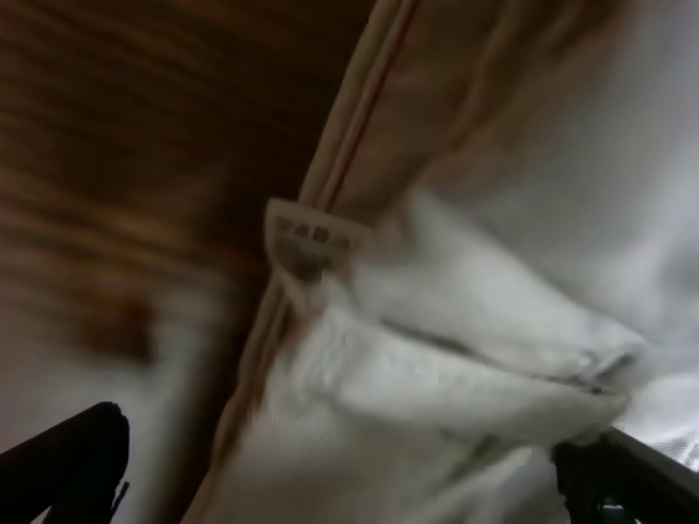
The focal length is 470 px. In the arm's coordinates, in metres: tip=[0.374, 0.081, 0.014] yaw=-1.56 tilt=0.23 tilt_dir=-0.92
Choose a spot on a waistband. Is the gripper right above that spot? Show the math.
Waistband: pixel (348, 139)
Going straight down, the gripper lands at: (335, 407)
Gap right in the picture ≈ 0.005 m
Gap up in the picture ≈ 0.056 m
Picture right, in the arm's axes = (cos(yaw), sin(yaw)) = (cos(-1.56), sin(-1.56)) = (0.011, -1.000)
Picture up, in the arm's axes = (-sin(yaw), cos(yaw)) = (1.000, 0.011)
Move = gap right * picture right + gap up * picture up = 0.005 * (0.011, -1.000) + 0.056 * (1.000, 0.011) = (0.056, -0.004) m
New position = tip + move = (0.374, 0.081) + (0.056, -0.004) = (0.430, 0.077) m
Distance to move = sqrt(0.056^2 + (-0.004)^2) = 0.056 m
Lined up (within 0.02 m)? 0.056 >= 0.02, so no
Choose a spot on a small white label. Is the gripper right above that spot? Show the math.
Small white label: pixel (312, 240)
Going straight down, the gripper lands at: (335, 407)
Gap right in the picture ≈ -0.004 m
Gap up in the picture ≈ 0.035 m
Picture right, in the arm's axes = (cos(yaw), sin(yaw)) = (cos(-1.56), sin(-1.56)) = (0.011, -1.000)
Picture up, in the arm's axes = (-sin(yaw), cos(yaw)) = (1.000, 0.011)
Move = gap right * picture right + gap up * picture up = -0.004 * (0.011, -1.000) + 0.035 * (1.000, 0.011) = (0.035, 0.004) m
New position = tip + move = (0.374, 0.081) + (0.035, 0.004) = (0.409, 0.085) m
Distance to move = sqrt(0.035^2 + 0.004^2) = 0.035 m
Lined up (within 0.02 m)? 0.035 >= 0.02, so no
